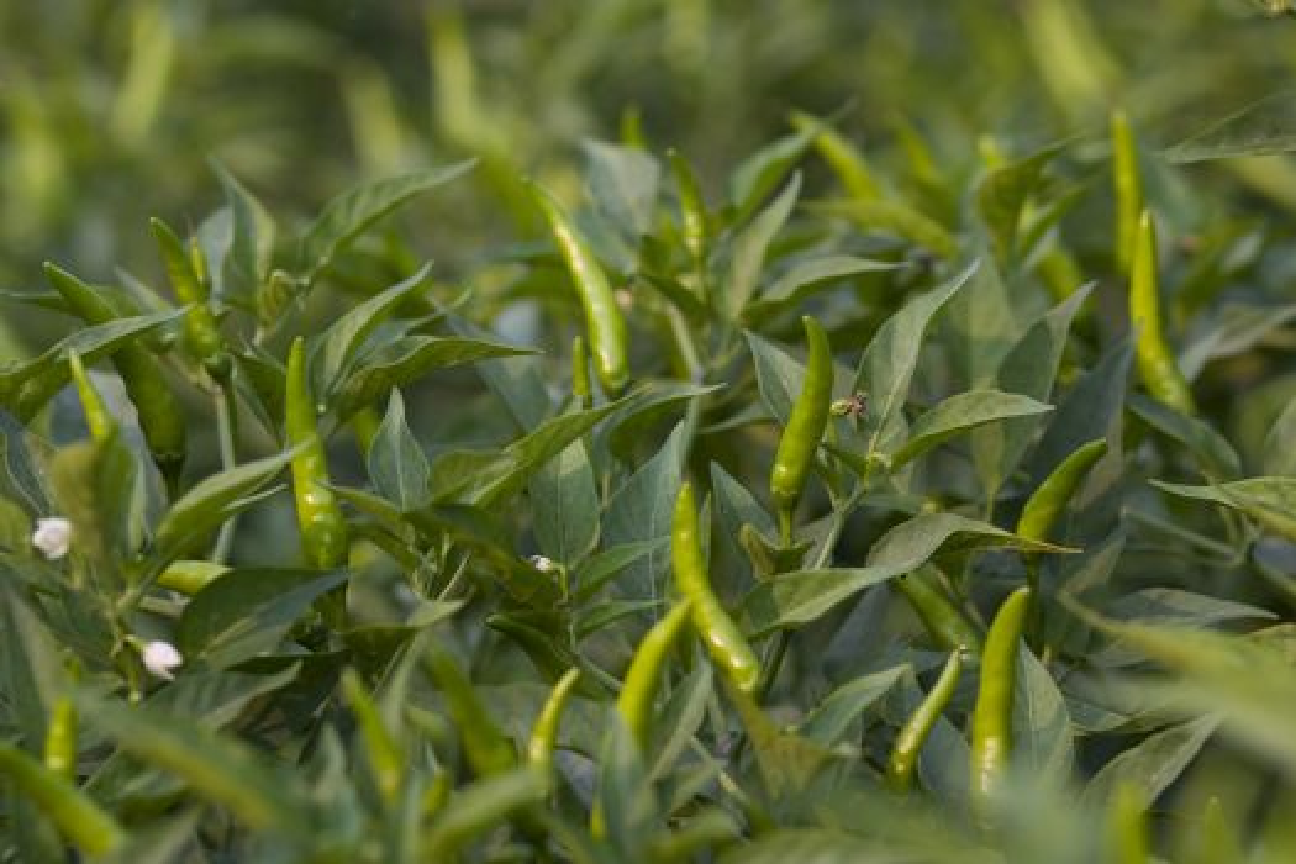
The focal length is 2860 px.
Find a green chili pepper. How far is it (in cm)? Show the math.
Location: (312, 472)
Opposite edges: (292, 344), (327, 566)
Size in pixels = √((327 - 292)² + (566 - 344)²) = 225 px
True size ≈ 5.6 cm
Distance = focal length · true size / size in pixels = 2860 · 5.6 / 225 = 71.2 cm
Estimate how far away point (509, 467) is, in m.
0.68
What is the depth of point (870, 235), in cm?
93.4
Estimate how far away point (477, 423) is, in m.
0.92
